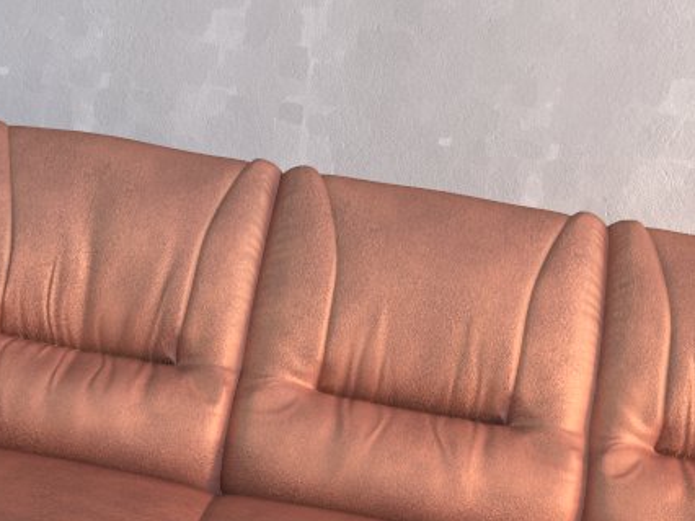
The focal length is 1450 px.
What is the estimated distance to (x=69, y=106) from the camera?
3369 mm

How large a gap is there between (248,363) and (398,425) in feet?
0.86

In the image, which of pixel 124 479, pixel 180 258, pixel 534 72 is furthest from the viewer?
pixel 534 72

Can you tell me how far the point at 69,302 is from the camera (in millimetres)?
2355

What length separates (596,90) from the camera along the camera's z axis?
3332 millimetres

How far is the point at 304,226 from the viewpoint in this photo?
239cm

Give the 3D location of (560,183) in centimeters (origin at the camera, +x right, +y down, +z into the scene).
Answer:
(48, -18, 335)

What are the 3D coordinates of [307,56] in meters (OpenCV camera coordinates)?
(-0.09, -0.47, 3.35)

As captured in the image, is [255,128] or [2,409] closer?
[2,409]

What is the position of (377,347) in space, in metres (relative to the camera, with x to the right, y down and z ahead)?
(0.05, 0.14, 2.33)

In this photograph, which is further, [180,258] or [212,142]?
[212,142]

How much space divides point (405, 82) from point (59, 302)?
49.4 inches

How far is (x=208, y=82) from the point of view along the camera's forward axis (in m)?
3.36

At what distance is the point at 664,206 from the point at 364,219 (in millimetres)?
1166

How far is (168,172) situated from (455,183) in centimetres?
107

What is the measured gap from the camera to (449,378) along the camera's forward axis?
2329 millimetres

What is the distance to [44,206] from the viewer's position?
236 centimetres

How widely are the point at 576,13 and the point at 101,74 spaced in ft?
3.61

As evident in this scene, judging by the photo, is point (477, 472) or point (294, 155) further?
point (294, 155)

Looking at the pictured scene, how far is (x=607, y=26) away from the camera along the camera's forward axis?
10.9 feet

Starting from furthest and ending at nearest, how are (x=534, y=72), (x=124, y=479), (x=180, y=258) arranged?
(x=534, y=72), (x=180, y=258), (x=124, y=479)

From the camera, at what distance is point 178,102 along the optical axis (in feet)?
11.0

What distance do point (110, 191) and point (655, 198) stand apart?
144cm
